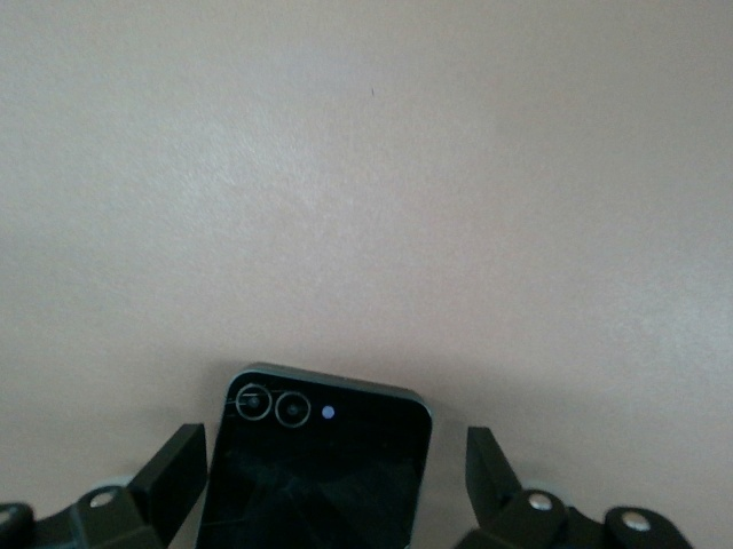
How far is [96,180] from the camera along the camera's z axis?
165 mm

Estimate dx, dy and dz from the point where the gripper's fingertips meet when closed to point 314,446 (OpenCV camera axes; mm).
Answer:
(-8, -2, -14)

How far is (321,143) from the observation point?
0.564 ft

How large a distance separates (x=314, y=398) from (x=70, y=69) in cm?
15.4

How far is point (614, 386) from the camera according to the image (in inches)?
6.85

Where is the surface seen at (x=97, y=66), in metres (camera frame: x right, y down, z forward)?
(-0.104, -0.080, 0.168)

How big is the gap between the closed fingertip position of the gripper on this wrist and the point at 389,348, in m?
0.038

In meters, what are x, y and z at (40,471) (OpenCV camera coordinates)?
(-0.119, 0.071, 0.159)

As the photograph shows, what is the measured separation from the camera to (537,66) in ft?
0.588

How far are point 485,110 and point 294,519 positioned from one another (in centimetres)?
16.7

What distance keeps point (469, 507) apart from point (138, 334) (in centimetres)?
14.0

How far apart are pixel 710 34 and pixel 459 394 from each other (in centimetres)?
18.4

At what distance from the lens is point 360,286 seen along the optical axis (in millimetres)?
170

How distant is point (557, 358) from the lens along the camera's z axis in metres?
0.173

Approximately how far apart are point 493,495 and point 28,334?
168mm

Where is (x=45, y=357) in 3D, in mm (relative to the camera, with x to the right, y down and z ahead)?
(-119, 30, 161)

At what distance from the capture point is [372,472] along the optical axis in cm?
15.0

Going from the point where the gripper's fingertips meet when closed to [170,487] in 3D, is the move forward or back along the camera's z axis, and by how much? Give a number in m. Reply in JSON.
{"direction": "back", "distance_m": 0.042}

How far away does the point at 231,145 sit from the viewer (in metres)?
0.169

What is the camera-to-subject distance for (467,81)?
6.97 inches

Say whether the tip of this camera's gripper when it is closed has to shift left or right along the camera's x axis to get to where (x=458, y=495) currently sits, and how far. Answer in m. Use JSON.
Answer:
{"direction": "right", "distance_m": 0.045}

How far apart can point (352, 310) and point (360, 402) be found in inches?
1.37

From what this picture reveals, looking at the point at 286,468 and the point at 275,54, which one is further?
the point at 275,54

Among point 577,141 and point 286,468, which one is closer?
point 286,468
